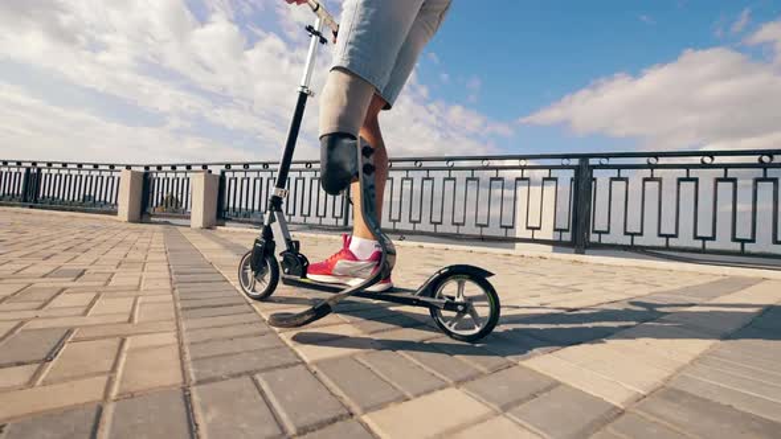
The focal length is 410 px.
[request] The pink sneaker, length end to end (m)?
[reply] 0.26 m
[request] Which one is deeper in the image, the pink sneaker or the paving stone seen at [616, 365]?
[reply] the pink sneaker
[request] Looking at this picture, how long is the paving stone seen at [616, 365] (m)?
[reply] 0.29 m
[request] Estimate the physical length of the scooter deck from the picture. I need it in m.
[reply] 0.56 m
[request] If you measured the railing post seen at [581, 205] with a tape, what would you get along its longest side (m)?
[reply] 0.91 m
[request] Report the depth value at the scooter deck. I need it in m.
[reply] 1.25 m
